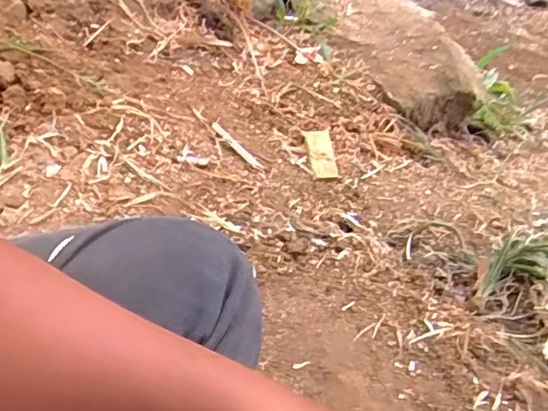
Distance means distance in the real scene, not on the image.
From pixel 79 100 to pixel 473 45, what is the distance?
1540 millimetres

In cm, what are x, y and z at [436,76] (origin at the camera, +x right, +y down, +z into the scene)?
(27.6, -22.0, 92.6)

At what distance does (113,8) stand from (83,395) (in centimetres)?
75.0

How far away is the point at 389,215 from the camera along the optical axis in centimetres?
73.2

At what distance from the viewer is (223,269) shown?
1.198 ft

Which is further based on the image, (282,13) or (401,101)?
(282,13)

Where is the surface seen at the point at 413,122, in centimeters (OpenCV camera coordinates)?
(22.8, -13.6, 89.1)

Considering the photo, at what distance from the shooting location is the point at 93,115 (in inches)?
27.04

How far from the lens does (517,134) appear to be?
121.5 centimetres

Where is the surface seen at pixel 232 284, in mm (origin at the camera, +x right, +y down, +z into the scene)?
(-28, 53, 363)

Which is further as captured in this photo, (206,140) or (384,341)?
(206,140)

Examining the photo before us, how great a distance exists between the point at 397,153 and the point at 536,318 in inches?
12.75

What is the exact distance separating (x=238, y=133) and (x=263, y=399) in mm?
569

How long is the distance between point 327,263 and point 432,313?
127 mm

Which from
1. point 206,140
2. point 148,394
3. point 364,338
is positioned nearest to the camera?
point 148,394

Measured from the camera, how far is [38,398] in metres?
0.258

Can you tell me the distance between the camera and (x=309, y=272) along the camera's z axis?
23.97 inches

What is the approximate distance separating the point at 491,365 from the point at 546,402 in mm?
62

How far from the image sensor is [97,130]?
66.8 cm

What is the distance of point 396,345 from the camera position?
571 mm

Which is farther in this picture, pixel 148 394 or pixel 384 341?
pixel 384 341

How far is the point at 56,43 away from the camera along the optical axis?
30.87 inches

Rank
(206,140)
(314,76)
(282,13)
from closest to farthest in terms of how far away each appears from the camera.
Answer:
(206,140)
(314,76)
(282,13)
